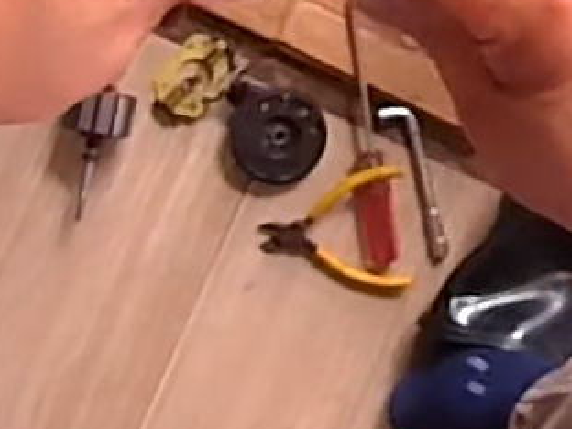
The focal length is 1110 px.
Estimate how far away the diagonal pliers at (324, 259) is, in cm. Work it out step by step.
Opposite edges: (258, 228), (411, 283)
True size across the view ≈ 12.0 cm
Apparent size = √((411 - 258)² + (283 - 228)²) = 163 px
Distance from the camera = focal length · true size / apparent size = 1110 · 12.0 / 163 = 81.7 cm
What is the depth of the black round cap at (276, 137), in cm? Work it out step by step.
Opposite edges: (276, 87), (276, 191)
True size across the view ≈ 7.6 cm
Apparent size = 191 - 87 = 104 px
Distance from the camera = focal length · true size / apparent size = 1110 · 7.6 / 104 = 81.1 cm
